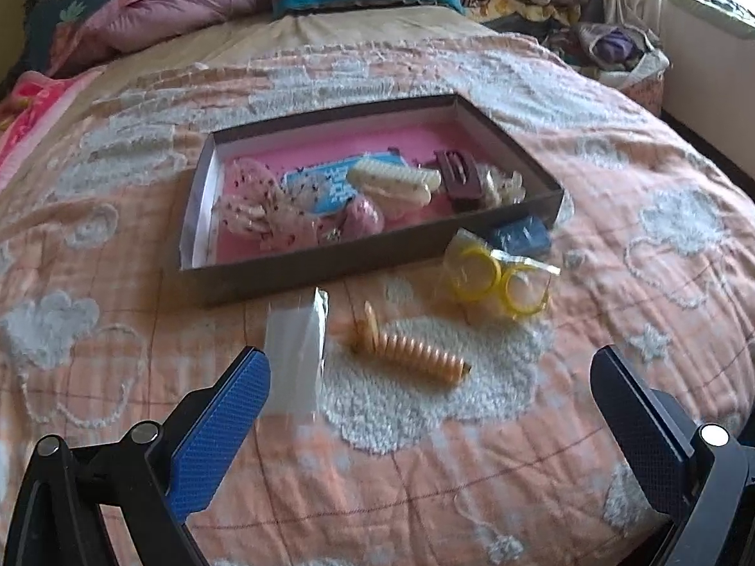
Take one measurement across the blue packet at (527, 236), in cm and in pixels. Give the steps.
True span ≈ 4.6 cm
Endpoints: (493, 229), (550, 241)
Span in the image = √((550 - 493)² + (241 - 229)²) = 58 px
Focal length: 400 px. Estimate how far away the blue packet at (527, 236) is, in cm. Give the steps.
Distance = focal length × true span / span in the image = 400 × 4.6 / 58 = 31.7 cm
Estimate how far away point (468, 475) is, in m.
0.193
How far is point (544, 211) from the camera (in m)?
0.316
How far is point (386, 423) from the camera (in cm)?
21.3
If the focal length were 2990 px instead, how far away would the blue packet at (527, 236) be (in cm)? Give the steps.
Distance = focal length × true span / span in the image = 2990 × 4.6 / 58 = 237.1 cm
